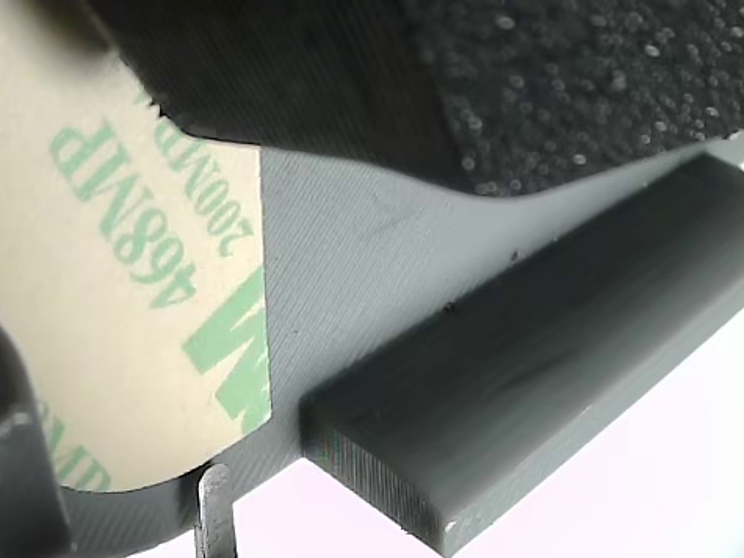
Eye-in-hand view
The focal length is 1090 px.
Input: Suppose the camera sits at the origin with axes x right, y down, z forward. Where, in centimeters, is the grey fixture?
Output: -0.5, -1.5, 10.7
Input: I need the 3D location of the raised grey rib in the camera's coordinate frame (x right, y down, z forward). What is it in centimeters?
Output: 1.8, -0.6, 12.3
